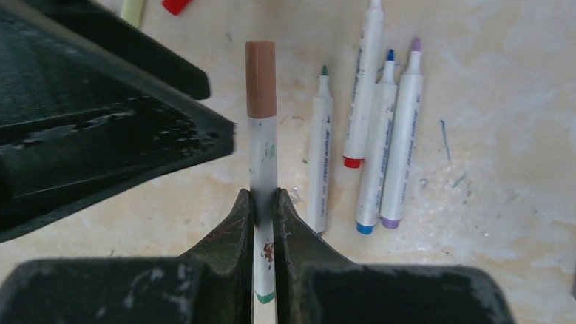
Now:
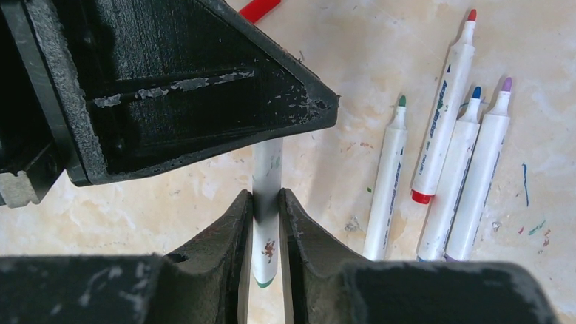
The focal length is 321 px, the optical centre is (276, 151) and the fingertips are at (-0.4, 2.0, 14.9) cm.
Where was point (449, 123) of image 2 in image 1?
[368, 86]
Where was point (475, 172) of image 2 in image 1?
[396, 132]
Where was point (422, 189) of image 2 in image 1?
[351, 154]
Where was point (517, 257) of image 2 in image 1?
[445, 210]
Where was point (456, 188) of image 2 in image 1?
[381, 149]
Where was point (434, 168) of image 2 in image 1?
[358, 132]
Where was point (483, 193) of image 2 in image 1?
[405, 151]
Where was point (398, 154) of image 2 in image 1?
[324, 122]
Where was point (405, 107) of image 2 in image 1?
[327, 76]
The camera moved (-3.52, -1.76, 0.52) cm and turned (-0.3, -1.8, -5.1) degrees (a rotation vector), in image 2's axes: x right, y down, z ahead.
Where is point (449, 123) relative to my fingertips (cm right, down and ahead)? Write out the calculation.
Match in image 1: (368, 86)
Lens distortion: small
Corrected for the turn = (368, 86) rotated by (0.3, 1.8, 5.1) degrees = (385, 93)
Shift in x = 385 - 449 = -64 px
Pixels from centre = 385 - 276 = 109 px
Depth = (focal length * move right - pixels from centre * move ahead) / shift = (321 * (-3.52) - 109 * 0.52) / (-64) = (-1129.92 - 56.68) / (-64) = -1186.6 / (-64) = 18.5 cm
Right of the camera ~ 10.1 cm
Down from the camera ~ -1.7 cm
Offset = (right, down, depth) - fingertips = (10.1, -1.7, 18.5) - (-0.4, 2.0, 14.9) = (10.5, -3.7, 3.6) cm
Between the fingers? no
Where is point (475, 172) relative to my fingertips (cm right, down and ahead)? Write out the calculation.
Match in image 1: (396, 132)
Lens distortion: small
Corrected for the turn = (396, 132) rotated by (0.3, 1.8, 5.1) degrees = (409, 141)
Shift in x = 409 - 475 = -66 px
Pixels from centre = 409 - 276 = 133 px
Depth = (focal length * move right - pixels from centre * move ahead) / shift = (321 * (-3.52) - 133 * 0.52) / (-66) = (-1129.92 - 69.16) / (-66) = -1199.08 / (-66) = 18.2 cm
Right of the camera = (x - centre x) * depth / focal length = (475 - 276) * 18.2 / 321 = 11.3 cm
Down from the camera = (y - centre y) * depth / focal length = (172 - 151) * 18.2 / 321 = 1.2 cm
Offset = (right, down, depth) - fingertips = (11.3, 1.2, 18.2) - (-0.4, 2.0, 14.9) = (11.7, -0.8, 3.3) cm
Between the fingers? no
